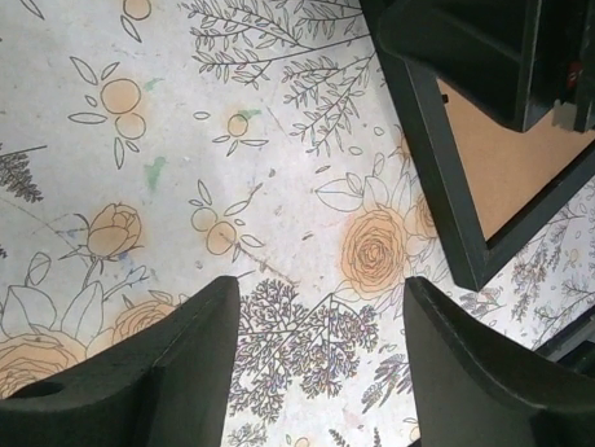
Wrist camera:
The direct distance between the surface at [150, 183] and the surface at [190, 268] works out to 3 cm.
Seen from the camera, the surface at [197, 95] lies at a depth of 20 cm.
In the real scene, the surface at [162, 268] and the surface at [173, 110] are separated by 5 cm, point to point.
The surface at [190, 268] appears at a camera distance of 20 cm.
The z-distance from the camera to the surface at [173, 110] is 19 cm.
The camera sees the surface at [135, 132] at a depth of 19 cm.
